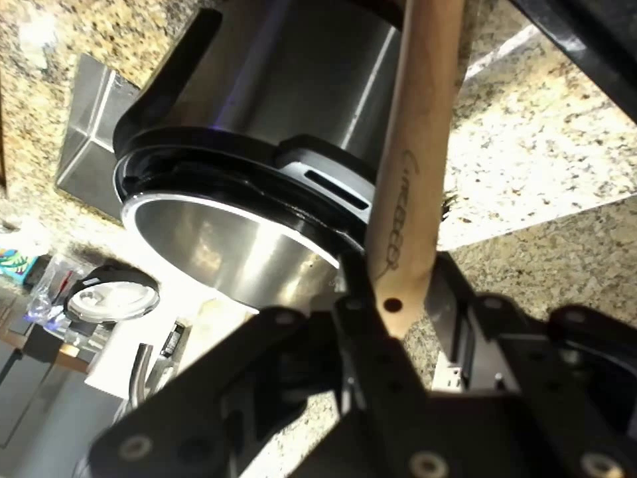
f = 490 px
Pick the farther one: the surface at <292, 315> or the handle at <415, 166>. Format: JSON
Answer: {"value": "handle at <415, 166>"}
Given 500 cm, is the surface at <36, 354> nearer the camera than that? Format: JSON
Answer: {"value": true}
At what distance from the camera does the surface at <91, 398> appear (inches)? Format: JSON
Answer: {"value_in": 172.3}
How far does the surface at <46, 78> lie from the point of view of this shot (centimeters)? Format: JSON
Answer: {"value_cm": 62.3}
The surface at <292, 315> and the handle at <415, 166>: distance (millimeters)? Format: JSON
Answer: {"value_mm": 57}
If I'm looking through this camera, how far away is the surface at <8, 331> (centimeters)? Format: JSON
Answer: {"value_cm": 227.1}
